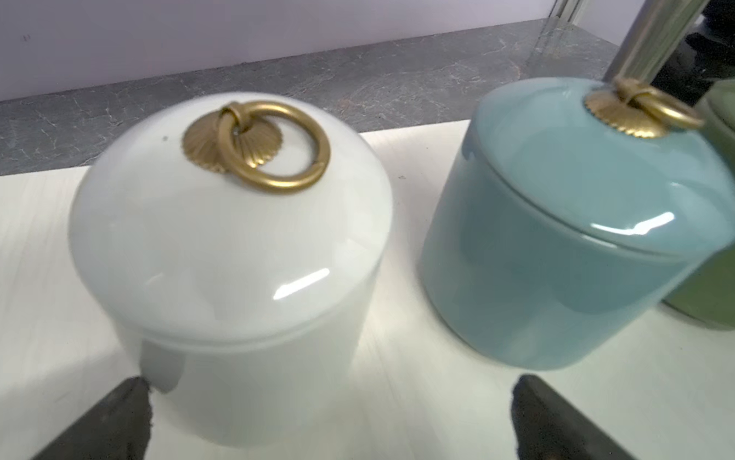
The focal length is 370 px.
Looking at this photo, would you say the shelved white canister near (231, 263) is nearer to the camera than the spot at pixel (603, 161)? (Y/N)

Y.

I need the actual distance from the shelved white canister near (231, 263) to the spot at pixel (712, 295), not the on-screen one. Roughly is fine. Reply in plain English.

My estimate is 20 cm.

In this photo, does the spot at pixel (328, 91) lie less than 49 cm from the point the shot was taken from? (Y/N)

Y.

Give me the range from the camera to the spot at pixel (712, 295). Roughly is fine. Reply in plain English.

17 cm, roughly.

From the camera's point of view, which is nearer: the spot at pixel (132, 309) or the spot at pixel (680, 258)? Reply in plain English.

The closer one is the spot at pixel (132, 309).

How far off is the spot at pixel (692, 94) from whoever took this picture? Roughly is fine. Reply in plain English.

31 cm from the camera.

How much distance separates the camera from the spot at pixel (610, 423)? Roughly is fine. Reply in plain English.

The depth is 15 cm.

